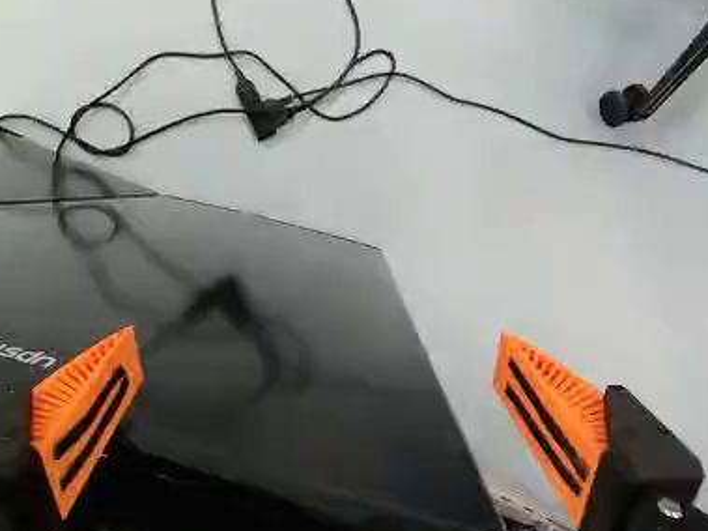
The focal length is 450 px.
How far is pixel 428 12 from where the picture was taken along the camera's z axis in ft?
2.841

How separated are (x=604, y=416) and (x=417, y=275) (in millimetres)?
818

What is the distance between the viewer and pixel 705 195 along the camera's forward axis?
93.7cm

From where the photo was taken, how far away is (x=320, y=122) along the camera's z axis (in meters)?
0.898

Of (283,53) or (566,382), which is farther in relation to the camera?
(283,53)

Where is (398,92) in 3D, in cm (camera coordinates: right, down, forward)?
(8.9, -34.6, 89.1)

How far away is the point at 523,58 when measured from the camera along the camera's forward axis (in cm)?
88.6

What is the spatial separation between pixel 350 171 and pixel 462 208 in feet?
0.791

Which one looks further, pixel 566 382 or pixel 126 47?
pixel 126 47

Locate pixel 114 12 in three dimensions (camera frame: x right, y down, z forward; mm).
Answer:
(-488, -518, 851)

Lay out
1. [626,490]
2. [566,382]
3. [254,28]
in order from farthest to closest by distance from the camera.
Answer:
[254,28], [566,382], [626,490]

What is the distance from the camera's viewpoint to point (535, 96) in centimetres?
89.8

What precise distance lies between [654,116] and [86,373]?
3.529 feet

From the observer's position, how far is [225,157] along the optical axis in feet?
2.972

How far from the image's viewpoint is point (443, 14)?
0.867m

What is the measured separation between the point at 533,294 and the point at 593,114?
37.3cm

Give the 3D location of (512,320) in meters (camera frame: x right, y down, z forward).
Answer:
(0.328, 0.113, 0.970)

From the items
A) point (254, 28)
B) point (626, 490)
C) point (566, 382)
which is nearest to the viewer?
point (626, 490)

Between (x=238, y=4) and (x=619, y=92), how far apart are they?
74.5 cm

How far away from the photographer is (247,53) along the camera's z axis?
2.853ft

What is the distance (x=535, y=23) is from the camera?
2.869 feet

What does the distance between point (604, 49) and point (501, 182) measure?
0.314m

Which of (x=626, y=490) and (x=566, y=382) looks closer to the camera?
(x=626, y=490)
